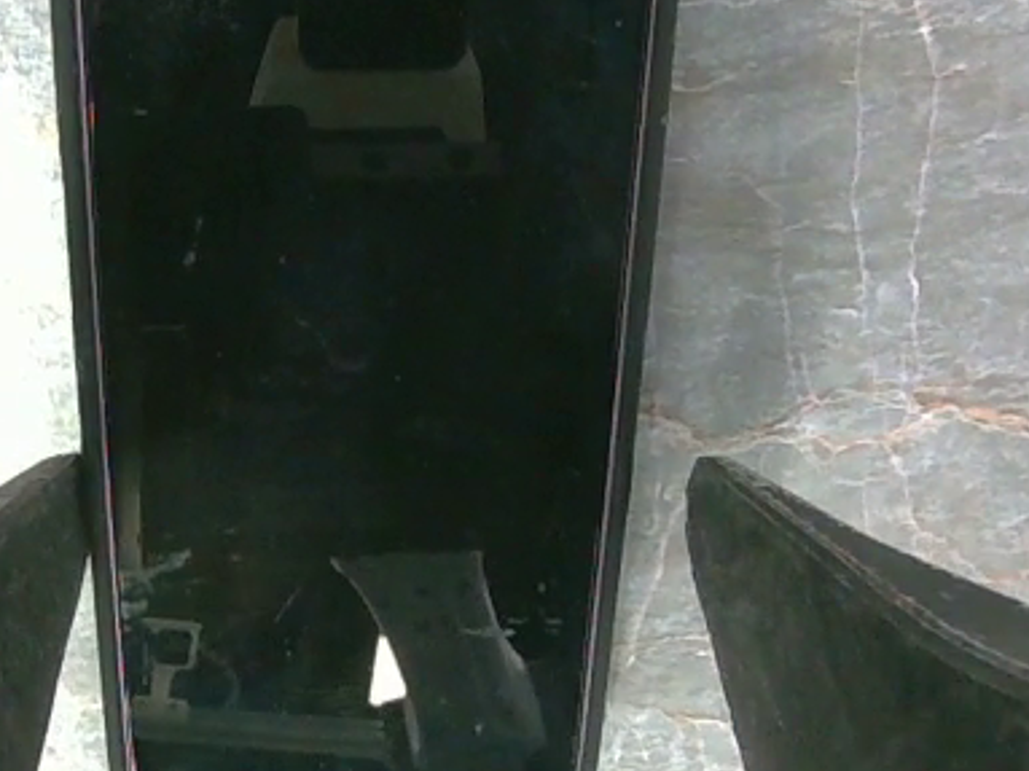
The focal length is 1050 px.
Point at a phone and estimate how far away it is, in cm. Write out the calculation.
Pixel: (366, 17)
Opposite edges: (76, 312), (643, 312)
Size in pixels = 643 - 76 = 567 px
Physical size ~ 7.6 cm
Distance = focal length * physical size / size in pixels = 1050 * 7.6 / 567 = 14.1 cm
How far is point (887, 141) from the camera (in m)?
0.145
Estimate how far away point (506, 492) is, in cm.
15.0
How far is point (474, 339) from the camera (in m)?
0.143
